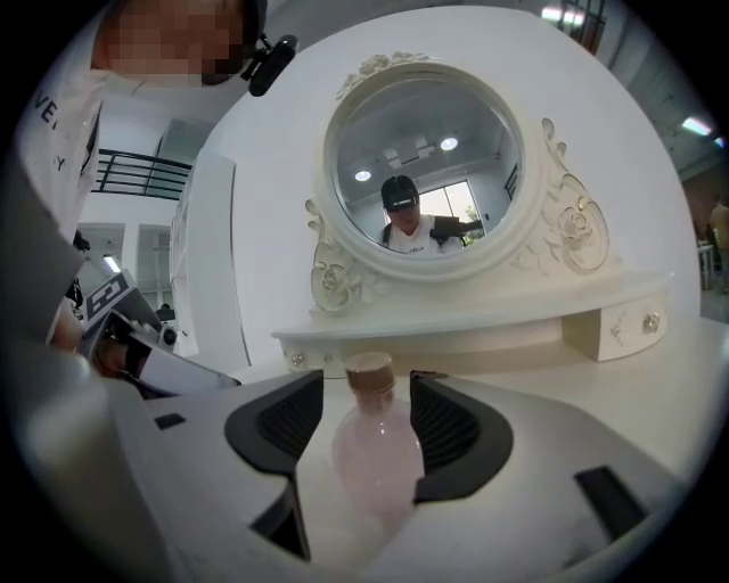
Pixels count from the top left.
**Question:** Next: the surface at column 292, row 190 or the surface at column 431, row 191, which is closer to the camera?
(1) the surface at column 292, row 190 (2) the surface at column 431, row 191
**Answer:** 2

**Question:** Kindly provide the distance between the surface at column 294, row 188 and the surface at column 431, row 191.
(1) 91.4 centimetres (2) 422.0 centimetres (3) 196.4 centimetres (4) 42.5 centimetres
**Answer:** 4

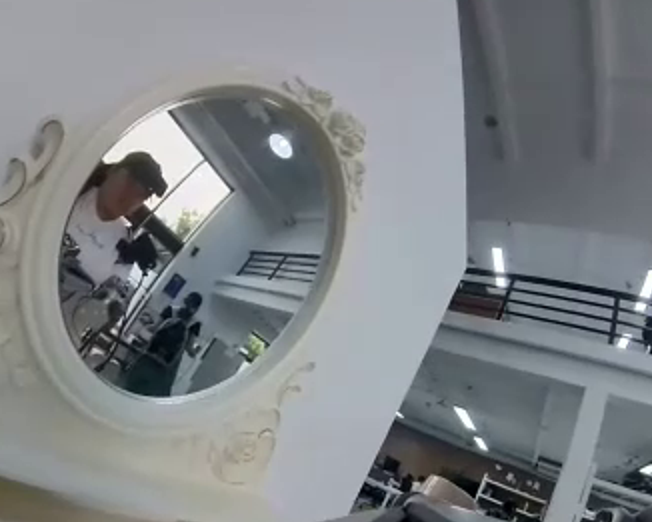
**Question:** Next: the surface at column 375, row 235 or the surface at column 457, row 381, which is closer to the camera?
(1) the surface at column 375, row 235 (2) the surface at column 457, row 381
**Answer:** 1

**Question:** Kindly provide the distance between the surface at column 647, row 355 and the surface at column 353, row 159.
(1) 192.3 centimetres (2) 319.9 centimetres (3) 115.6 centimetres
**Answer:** 2

